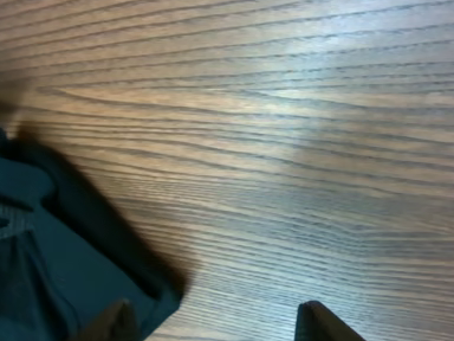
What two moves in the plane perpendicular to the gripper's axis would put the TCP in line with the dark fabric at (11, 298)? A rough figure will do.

Left 7 inches, then down 6 inches.

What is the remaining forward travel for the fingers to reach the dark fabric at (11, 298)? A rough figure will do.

7 inches.

